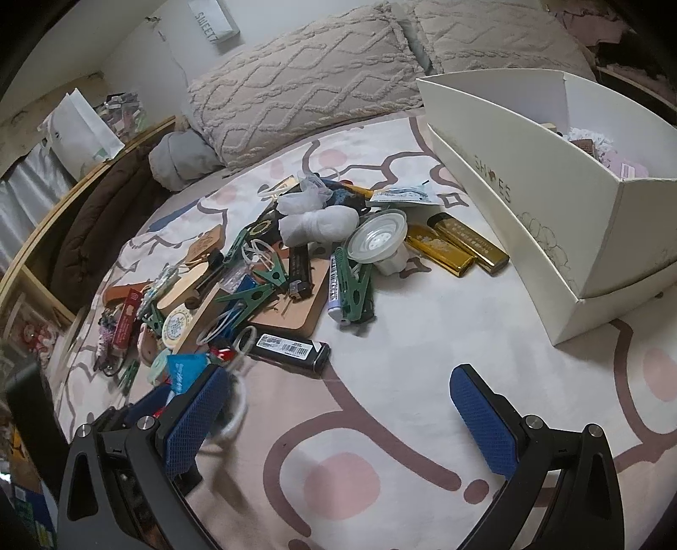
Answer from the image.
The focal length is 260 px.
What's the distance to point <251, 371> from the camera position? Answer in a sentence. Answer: Seen from the camera, point <251, 371> lies at a depth of 19.6 cm.
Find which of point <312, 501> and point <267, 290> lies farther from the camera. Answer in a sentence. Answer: When point <312, 501> and point <267, 290> are compared by camera distance, the farther is point <267, 290>.
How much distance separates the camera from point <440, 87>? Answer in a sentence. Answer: From the look of it, point <440, 87> is 17.9 cm from the camera.
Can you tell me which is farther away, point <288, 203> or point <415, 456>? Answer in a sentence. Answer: Seen from the camera, of point <288, 203> and point <415, 456> the further one is point <288, 203>.
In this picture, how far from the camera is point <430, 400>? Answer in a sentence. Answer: The z-distance from the camera to point <430, 400> is 13.4 cm.
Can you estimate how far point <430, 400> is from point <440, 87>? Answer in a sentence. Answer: From point <440, 87> to point <430, 400> it is 26.3 cm.
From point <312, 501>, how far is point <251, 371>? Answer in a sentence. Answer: Between point <312, 501> and point <251, 371>, the distance is 11.4 cm.
